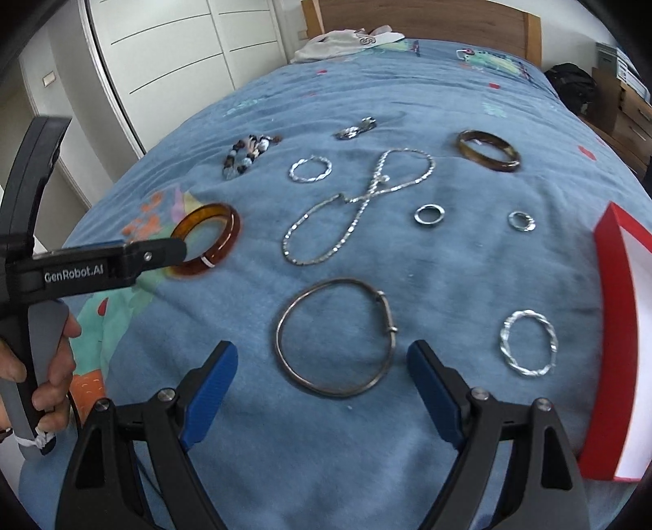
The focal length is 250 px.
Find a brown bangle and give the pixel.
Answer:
(489, 165)

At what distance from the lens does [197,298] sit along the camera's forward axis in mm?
162

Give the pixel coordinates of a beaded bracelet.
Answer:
(245,157)

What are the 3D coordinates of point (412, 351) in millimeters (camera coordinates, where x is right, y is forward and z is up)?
(42, 107, -35)

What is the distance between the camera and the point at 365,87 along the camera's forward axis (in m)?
0.393

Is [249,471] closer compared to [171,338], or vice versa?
[249,471]

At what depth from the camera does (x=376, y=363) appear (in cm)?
11.7

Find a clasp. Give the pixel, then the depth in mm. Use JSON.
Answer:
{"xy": [392, 330], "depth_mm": 122}

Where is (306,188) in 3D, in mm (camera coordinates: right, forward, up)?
(-13, 206, 74)

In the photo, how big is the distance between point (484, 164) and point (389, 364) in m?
0.204

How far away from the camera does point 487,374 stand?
0.097 metres

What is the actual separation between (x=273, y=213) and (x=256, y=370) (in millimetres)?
123

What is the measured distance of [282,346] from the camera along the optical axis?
0.133 meters

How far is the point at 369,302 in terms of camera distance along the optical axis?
0.136 meters

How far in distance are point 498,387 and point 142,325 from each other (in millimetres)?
239

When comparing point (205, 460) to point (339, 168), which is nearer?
point (205, 460)

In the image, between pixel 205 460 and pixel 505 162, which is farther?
pixel 505 162

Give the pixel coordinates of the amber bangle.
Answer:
(228, 232)

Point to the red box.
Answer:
(611, 326)

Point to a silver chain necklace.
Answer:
[372, 191]

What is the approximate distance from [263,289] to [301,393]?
0.229 feet

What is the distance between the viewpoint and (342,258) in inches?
6.17

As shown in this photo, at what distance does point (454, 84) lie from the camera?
0.390 m
